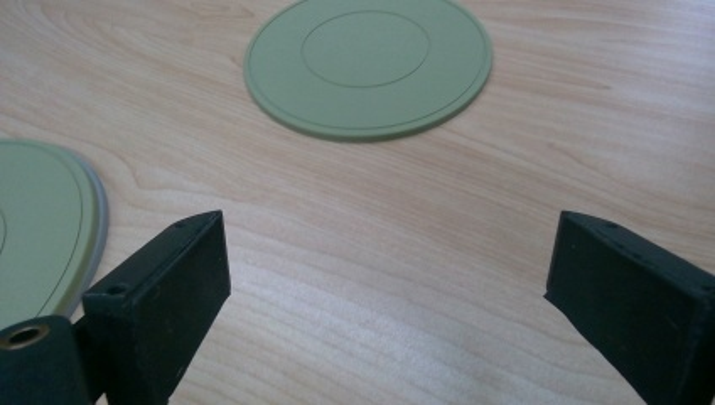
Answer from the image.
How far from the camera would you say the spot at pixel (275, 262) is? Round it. Close to 17 cm.
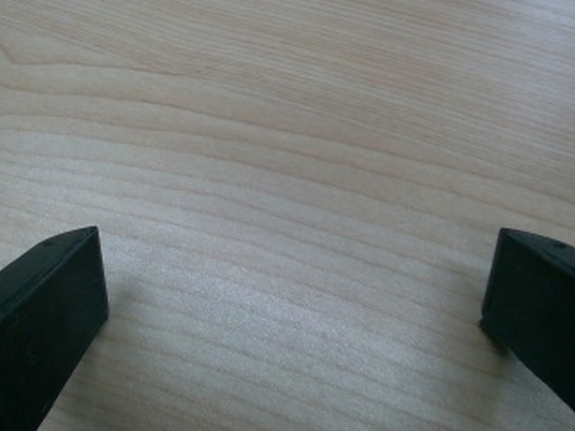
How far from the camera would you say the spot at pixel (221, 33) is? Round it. Close to 14 cm.
